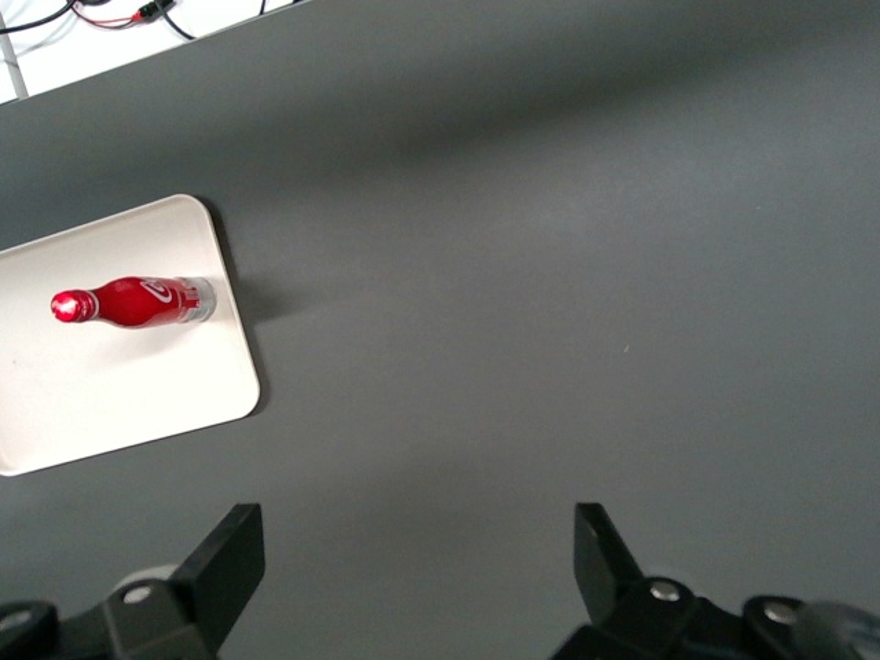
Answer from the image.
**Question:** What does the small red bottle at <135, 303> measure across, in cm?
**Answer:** Roughly 4.9 cm

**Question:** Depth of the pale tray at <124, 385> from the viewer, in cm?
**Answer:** Roughly 63.4 cm

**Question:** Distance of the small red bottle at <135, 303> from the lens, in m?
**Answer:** Roughly 0.486 m

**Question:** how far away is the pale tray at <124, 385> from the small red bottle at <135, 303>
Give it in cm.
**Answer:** Roughly 20.1 cm

